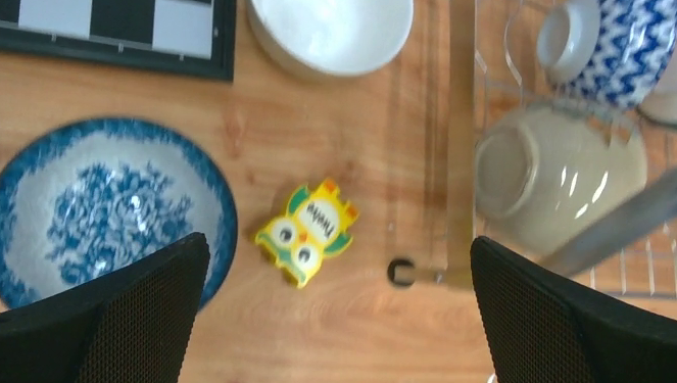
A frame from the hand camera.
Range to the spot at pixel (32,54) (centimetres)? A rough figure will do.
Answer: About 25 centimetres
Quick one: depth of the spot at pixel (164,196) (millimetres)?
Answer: About 273 millimetres
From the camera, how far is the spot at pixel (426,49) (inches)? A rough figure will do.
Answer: About 15 inches
